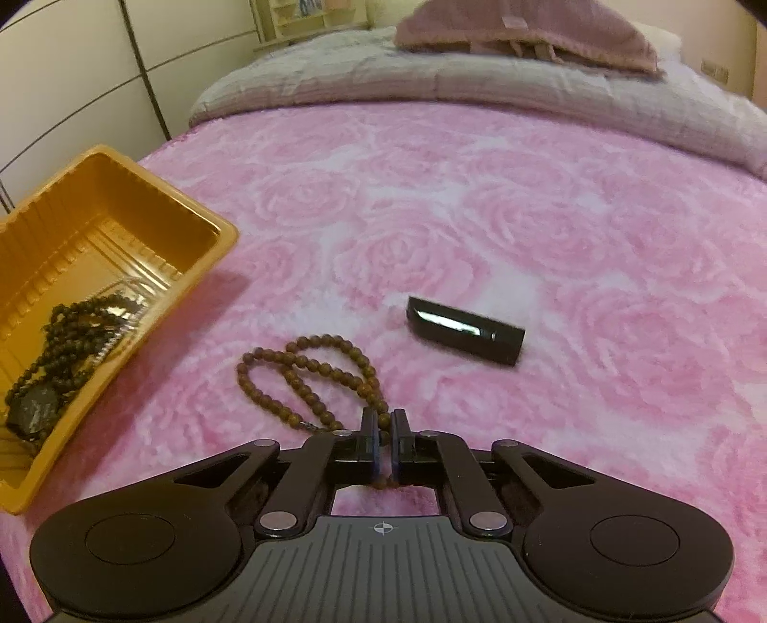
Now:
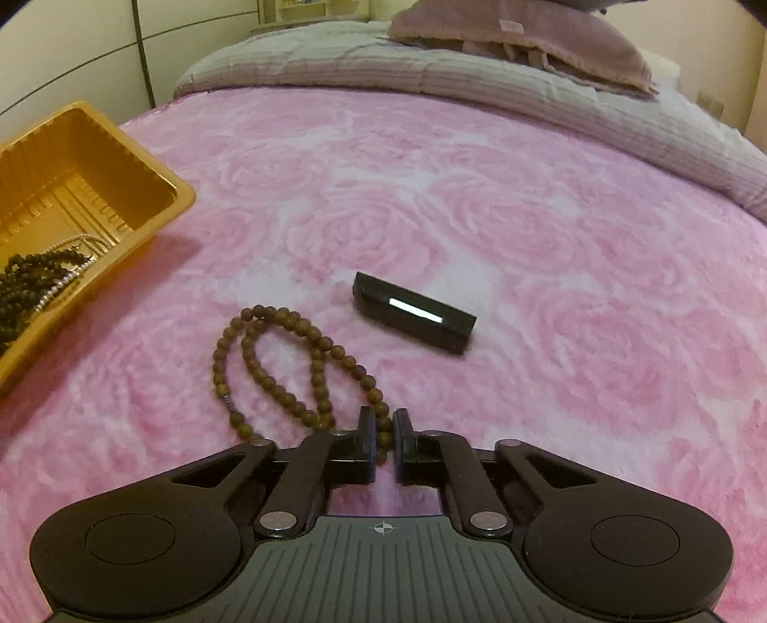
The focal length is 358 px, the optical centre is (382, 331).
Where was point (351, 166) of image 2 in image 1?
[383, 184]
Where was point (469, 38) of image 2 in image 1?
[475, 39]
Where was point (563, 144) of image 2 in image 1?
[582, 137]
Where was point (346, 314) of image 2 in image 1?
[403, 337]
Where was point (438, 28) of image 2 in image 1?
[443, 32]
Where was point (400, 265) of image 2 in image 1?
[447, 284]
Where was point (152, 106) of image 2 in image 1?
[168, 137]
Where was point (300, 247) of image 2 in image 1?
[348, 274]
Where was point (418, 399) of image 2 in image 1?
[481, 411]
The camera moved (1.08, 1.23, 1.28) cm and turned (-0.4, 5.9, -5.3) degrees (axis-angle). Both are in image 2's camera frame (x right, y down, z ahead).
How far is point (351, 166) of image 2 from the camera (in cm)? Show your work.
Match in image 1: (383, 184)
Lens distortion: too large to triangulate
Estimated depth ≈ 32.9 cm
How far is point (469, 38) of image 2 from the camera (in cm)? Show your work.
Match in image 1: (475, 39)
Lens distortion: too large to triangulate
Estimated depth ≈ 44.5 cm
